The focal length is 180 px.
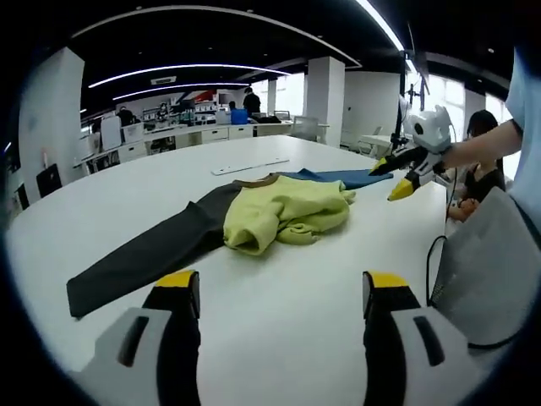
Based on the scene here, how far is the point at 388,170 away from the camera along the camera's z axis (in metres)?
0.31

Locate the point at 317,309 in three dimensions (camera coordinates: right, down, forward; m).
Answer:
(0.042, 0.120, 0.162)

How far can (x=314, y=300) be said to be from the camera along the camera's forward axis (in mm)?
173

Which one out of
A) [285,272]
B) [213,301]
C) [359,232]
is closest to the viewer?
[213,301]

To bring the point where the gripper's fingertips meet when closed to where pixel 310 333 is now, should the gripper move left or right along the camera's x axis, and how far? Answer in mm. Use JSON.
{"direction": "right", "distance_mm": 34}

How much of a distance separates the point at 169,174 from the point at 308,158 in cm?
53.5

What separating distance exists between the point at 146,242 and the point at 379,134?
3521mm

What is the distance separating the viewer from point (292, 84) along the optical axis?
16.933 ft

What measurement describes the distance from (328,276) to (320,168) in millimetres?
444

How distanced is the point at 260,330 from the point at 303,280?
8.3 centimetres

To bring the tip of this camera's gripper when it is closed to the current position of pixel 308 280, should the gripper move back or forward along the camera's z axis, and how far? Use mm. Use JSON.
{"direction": "forward", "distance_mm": 75}

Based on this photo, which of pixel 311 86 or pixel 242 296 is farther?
pixel 311 86

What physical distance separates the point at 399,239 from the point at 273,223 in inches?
8.97

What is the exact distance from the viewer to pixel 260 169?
562mm

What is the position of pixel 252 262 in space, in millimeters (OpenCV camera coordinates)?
(-35, 85, 224)

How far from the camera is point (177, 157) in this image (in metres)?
0.72

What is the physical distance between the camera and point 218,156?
0.71 m

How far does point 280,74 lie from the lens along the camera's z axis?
5354mm

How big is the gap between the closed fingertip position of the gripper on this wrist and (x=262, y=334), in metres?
0.08

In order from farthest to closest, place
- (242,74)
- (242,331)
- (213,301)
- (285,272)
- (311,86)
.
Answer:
1. (242,74)
2. (311,86)
3. (285,272)
4. (213,301)
5. (242,331)

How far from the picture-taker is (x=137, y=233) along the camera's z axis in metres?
0.25

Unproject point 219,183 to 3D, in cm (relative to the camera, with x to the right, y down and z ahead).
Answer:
(-15.8, -4.1, 45.8)

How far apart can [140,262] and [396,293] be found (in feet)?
0.97

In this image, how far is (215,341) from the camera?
0.12 meters

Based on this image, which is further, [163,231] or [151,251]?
[163,231]

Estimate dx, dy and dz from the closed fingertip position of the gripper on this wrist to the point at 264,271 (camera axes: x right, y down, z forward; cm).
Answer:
(-1.6, 4.1, 8.7)
